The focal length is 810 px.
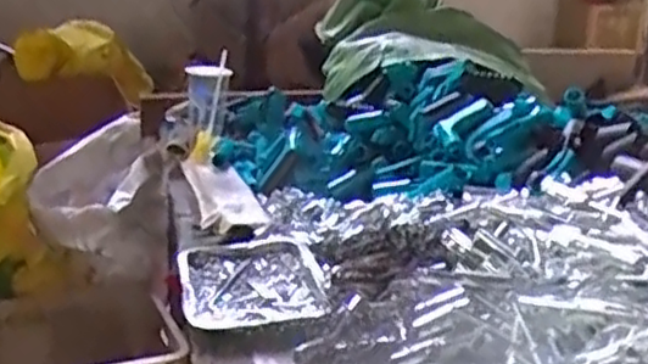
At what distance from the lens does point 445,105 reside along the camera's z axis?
149.6cm

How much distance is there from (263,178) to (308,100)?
0.35m

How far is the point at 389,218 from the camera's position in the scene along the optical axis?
123.0cm

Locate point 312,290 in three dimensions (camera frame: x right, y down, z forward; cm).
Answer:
(-1.6, 14.5, 108.6)

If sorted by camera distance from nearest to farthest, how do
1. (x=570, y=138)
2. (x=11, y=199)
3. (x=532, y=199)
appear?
(x=532, y=199)
(x=570, y=138)
(x=11, y=199)

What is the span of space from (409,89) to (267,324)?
2.576 feet

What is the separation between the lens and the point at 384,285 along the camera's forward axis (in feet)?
3.38

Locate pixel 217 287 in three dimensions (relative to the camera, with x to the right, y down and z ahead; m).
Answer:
(-0.147, 0.146, 1.116)

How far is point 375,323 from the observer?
3.100 feet

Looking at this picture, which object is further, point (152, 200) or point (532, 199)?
point (152, 200)

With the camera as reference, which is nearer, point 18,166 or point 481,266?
point 481,266

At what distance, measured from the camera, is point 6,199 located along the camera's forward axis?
1.65m

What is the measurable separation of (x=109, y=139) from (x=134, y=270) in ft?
1.08

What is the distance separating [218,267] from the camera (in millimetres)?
1167

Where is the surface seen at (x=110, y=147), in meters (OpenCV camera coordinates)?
(-0.531, -0.085, 1.994)

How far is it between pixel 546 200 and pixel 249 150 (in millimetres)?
703

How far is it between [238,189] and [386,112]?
319mm

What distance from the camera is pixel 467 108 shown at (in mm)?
1463

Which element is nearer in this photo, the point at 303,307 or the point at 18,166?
the point at 303,307

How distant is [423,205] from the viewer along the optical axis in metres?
1.25

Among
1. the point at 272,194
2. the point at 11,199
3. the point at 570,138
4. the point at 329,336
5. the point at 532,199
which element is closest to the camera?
the point at 329,336

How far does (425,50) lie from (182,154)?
555mm

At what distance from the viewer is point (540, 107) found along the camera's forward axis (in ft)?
4.62
